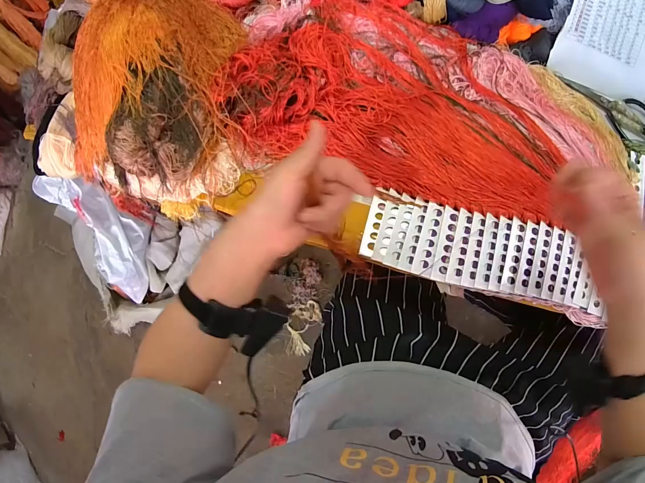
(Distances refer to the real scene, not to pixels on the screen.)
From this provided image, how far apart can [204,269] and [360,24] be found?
0.386 m

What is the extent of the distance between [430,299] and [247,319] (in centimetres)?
33.3

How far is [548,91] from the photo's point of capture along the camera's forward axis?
0.423 m

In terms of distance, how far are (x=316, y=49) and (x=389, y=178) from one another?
0.207 meters

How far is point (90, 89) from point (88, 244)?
79.2cm

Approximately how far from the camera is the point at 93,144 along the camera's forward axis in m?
0.461

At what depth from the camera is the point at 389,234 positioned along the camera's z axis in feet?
1.399

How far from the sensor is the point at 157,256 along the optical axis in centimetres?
91.2

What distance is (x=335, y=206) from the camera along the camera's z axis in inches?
12.40

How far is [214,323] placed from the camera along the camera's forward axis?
0.320 m

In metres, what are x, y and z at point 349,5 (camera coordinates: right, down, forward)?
(0.031, -0.344, 0.426)

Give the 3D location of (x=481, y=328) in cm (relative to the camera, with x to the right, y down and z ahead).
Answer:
(49.5, 28.4, 100.1)

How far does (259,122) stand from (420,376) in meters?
0.403

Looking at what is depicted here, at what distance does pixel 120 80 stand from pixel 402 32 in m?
0.406

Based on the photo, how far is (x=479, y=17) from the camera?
38.3 cm

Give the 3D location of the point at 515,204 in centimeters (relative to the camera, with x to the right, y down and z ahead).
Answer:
(23.8, -4.4, 38.6)

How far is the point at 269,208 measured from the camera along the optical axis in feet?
0.941

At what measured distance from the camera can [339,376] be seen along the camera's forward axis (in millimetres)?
455
